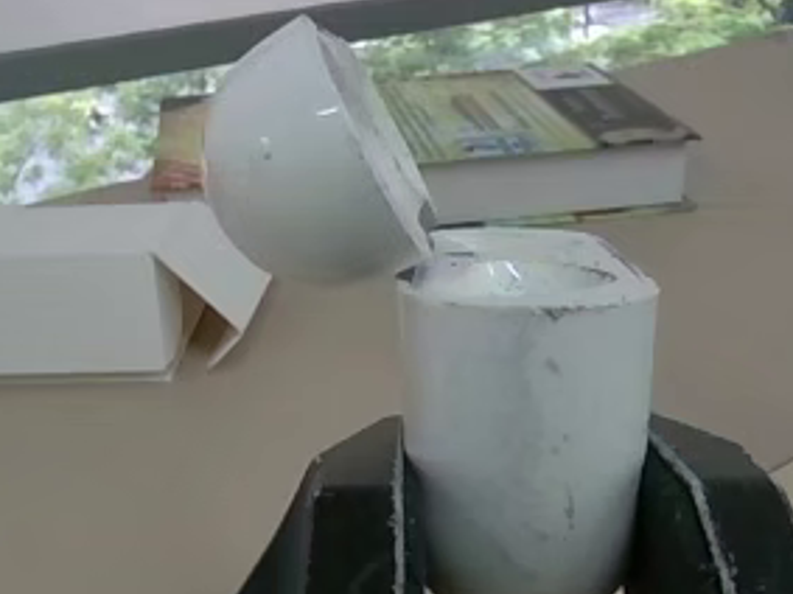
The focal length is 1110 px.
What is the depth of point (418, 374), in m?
0.083
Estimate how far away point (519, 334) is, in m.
0.077
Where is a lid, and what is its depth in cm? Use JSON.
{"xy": [312, 180], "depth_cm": 8.9}
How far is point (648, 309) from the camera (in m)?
0.082
